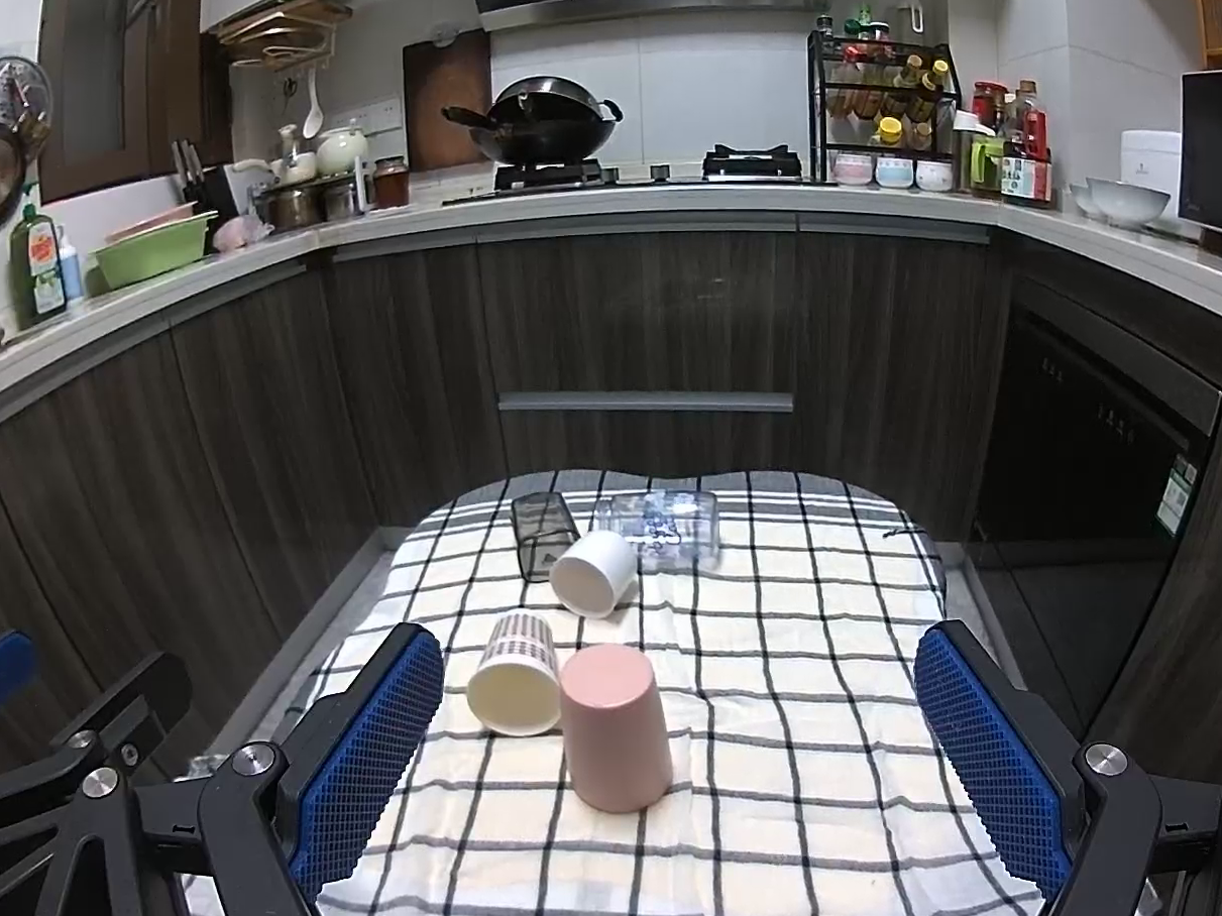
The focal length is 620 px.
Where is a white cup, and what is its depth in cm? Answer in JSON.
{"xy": [596, 571], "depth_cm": 54.0}
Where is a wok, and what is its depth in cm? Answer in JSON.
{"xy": [549, 132], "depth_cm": 116.4}
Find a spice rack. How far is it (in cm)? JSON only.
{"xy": [887, 107], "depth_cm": 124.6}
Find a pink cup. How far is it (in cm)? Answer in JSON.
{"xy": [617, 739], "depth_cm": 34.8}
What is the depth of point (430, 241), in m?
1.093
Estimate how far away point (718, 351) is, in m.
1.150
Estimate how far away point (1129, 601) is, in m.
0.616
